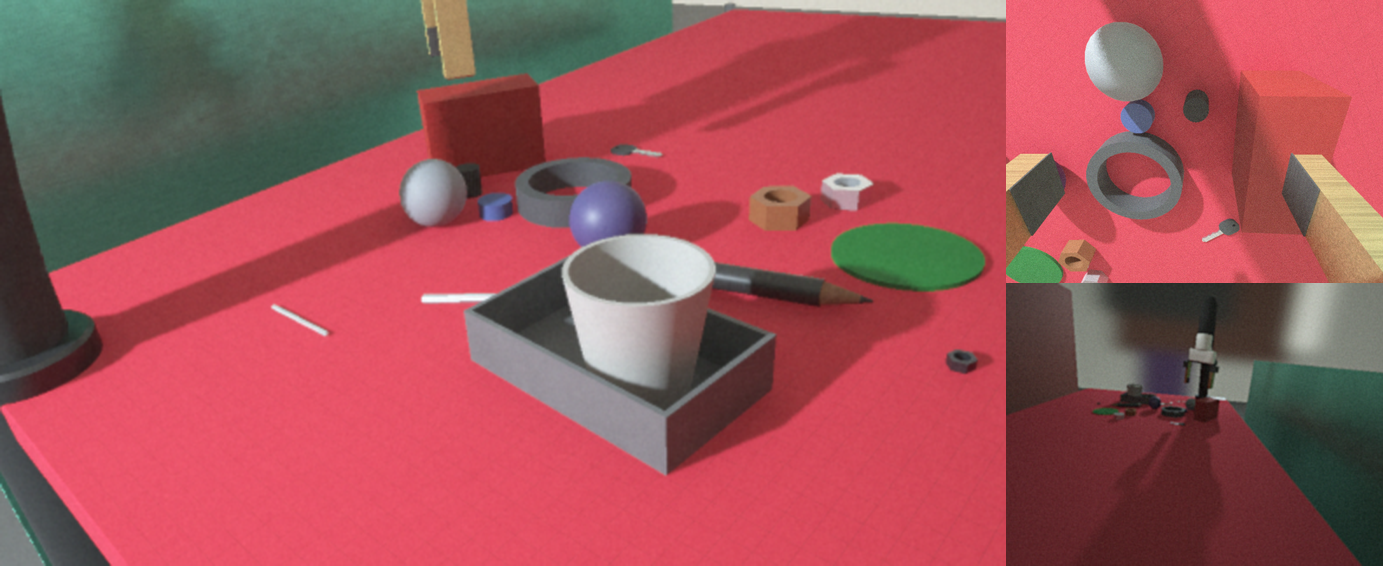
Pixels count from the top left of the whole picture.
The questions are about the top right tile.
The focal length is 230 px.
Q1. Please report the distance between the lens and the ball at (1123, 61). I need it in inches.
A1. 5.8 in from the camera.

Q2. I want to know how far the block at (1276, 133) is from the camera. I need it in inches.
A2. Somewhere near 5.4 in.

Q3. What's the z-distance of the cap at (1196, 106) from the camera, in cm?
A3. Estimated at 18.9 cm.

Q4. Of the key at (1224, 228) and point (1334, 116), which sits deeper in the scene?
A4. The key at (1224, 228) is the more distant one.

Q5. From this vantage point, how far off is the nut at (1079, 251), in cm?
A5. I'd say 29.6 cm.

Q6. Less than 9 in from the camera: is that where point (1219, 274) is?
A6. no

